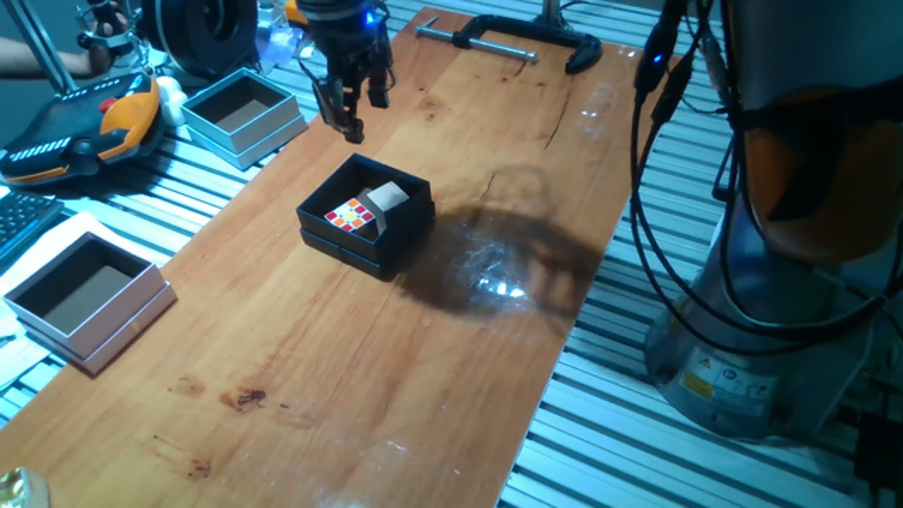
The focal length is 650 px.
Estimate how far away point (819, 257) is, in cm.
49.0
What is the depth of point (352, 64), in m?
0.746
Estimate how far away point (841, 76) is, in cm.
43.9
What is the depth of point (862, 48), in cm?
42.9
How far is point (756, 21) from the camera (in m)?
0.459
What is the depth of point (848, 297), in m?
0.512
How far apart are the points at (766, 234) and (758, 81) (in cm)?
12.0
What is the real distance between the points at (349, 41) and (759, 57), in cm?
42.1
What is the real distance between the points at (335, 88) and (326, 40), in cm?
5.1
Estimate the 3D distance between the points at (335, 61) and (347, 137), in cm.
10.2
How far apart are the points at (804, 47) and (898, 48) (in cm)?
5.5
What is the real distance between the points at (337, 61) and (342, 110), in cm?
5.5
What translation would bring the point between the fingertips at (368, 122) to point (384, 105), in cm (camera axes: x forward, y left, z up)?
1.8, -1.8, 2.6
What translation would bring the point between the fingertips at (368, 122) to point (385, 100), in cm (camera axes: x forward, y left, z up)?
1.2, -2.1, 3.0
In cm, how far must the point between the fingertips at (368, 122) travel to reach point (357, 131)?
4.7
